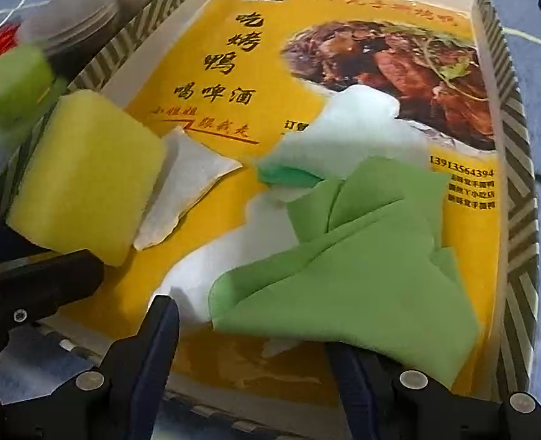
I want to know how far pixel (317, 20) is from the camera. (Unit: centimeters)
Approx. 24.4cm
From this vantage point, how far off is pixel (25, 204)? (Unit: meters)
Approx. 0.123m
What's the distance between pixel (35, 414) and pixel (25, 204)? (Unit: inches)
Approx. 3.4in
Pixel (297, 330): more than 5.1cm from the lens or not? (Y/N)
Y
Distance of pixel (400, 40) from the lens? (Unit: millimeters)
Approx. 227mm
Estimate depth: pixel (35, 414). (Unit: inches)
Approx. 2.5in
